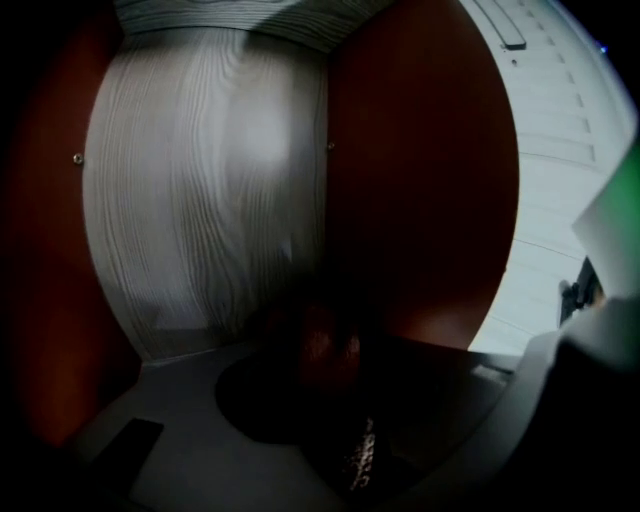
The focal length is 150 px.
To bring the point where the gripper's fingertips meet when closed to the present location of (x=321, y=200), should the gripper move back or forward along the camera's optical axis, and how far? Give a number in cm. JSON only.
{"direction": "forward", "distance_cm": 2.5}

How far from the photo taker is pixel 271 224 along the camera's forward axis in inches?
4.69

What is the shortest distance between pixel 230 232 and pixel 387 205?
0.110 meters

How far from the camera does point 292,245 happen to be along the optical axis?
134 millimetres

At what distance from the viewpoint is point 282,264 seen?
0.439 ft

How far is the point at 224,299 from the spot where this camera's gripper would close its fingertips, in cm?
9.2

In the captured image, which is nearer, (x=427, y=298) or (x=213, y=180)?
(x=427, y=298)

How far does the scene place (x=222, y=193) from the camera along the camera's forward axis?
93 millimetres

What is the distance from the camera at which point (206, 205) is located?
90 millimetres

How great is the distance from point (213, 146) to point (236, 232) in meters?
0.066

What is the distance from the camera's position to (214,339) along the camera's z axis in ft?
0.377

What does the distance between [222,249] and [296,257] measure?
64 millimetres

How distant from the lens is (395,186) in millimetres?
74

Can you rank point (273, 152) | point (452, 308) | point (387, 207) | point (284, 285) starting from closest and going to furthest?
point (452, 308)
point (387, 207)
point (273, 152)
point (284, 285)

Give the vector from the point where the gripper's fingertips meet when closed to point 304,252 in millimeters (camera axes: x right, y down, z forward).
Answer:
(-24, -56, 32)

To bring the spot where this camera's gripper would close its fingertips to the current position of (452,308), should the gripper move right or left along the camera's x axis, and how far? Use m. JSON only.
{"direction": "right", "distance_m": 0.052}

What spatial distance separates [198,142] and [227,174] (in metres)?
0.033

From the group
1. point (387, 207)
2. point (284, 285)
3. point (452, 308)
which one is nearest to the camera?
point (452, 308)

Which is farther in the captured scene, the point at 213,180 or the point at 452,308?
the point at 213,180

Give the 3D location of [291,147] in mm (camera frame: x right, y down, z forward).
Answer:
(-25, -89, 108)

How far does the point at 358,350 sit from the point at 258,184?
0.438 feet

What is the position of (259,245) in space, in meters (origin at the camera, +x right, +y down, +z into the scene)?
(-0.051, -0.008, 0.119)

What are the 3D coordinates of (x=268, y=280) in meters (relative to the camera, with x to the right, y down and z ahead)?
(-0.048, 0.023, 0.131)

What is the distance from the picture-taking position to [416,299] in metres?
0.071

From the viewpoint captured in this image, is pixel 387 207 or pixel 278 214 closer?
pixel 387 207

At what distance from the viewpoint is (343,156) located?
10.5 centimetres

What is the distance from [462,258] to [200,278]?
163 millimetres
